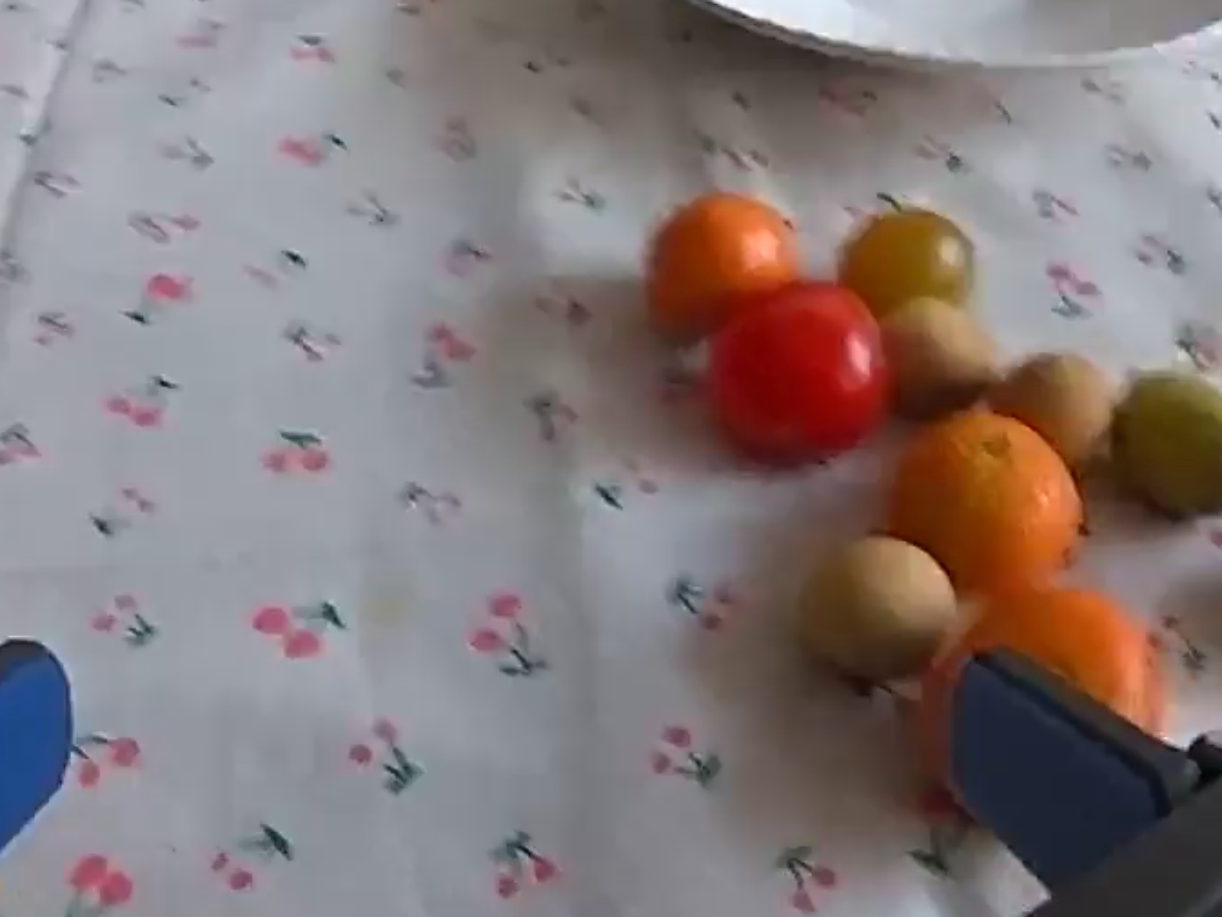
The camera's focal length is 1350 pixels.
**Question:** Give your best guess for how wide the red tomato @ [796, 367] is. Round it. Say it as you would aloud.
**Answer:** four centimetres

